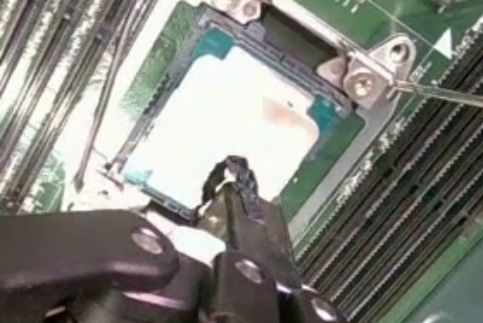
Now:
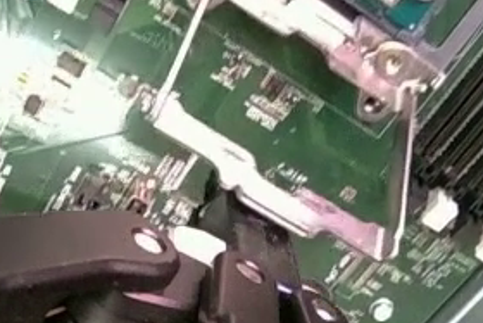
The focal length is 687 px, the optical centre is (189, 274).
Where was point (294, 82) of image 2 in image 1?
hidden
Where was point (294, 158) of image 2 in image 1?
hidden
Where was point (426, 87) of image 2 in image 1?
hidden
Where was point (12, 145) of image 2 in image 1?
out of view
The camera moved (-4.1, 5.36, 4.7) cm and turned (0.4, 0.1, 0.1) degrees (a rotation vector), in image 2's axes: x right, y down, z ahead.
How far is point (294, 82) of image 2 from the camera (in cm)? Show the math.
Same point in image 1: hidden, so can't triangulate
Depth by eye ≈ 19.1 cm
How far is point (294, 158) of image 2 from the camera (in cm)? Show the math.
Same point in image 1: hidden, so can't triangulate
Depth by eye ≈ 20.2 cm
